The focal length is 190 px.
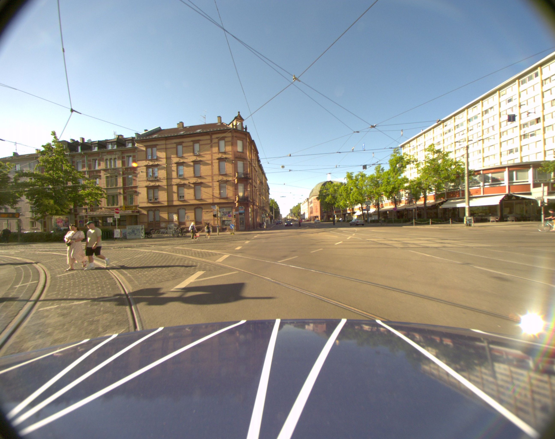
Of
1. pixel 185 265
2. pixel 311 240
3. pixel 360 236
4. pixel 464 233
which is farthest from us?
pixel 464 233

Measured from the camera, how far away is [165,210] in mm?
33809

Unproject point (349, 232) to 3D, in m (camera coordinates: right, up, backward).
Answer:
(4.47, -0.65, -12.23)

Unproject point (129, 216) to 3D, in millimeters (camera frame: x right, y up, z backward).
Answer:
(-26877, 960, -35202)

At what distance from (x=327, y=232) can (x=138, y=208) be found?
36.0 metres

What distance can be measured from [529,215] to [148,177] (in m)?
53.7

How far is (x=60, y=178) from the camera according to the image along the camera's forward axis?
87.6 feet

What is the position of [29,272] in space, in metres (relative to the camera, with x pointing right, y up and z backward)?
(-9.02, -1.84, -7.06)

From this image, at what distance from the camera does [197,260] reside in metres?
8.42

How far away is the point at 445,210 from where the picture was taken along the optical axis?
42097 mm

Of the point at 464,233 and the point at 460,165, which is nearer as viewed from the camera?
the point at 464,233

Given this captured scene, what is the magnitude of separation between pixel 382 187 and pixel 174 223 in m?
46.5

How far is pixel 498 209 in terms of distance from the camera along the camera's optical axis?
95.5ft

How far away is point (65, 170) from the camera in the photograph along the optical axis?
2688cm

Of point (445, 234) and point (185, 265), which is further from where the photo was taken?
point (445, 234)

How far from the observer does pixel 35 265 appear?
27.7 ft

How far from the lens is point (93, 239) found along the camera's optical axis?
7023 mm

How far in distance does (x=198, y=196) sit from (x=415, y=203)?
4062 cm

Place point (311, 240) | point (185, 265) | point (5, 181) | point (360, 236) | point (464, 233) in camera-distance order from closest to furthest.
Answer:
point (185, 265) < point (311, 240) < point (360, 236) < point (464, 233) < point (5, 181)

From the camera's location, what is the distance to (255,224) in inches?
1465

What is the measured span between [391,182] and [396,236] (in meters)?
36.4

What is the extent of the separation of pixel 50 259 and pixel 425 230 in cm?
2144

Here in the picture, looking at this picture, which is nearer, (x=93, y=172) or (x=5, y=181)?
(x=5, y=181)
